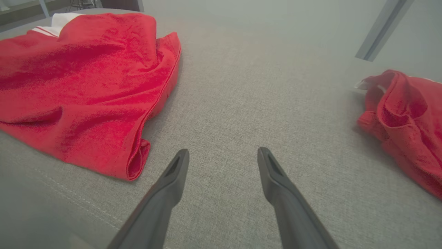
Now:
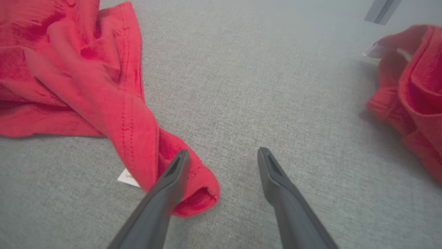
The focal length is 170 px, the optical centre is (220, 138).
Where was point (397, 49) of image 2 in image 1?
[377, 85]
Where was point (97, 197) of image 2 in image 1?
hidden
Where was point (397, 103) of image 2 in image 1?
[376, 121]
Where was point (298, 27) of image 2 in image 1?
[306, 64]
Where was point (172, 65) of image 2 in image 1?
[219, 88]
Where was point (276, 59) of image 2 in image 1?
[293, 88]
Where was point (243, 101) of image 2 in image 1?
[273, 116]
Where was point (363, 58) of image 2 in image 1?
[354, 89]
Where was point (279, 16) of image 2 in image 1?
[291, 54]
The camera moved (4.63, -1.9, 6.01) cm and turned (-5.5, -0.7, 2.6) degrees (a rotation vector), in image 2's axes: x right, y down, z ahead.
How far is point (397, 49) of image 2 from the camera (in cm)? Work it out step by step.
Match in image 1: (377, 85)
Lens distortion: too large to triangulate
Depth ≈ 13.4 cm
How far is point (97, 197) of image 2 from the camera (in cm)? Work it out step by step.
Match in image 1: hidden, so can't triangulate
Depth ≈ 11.0 cm
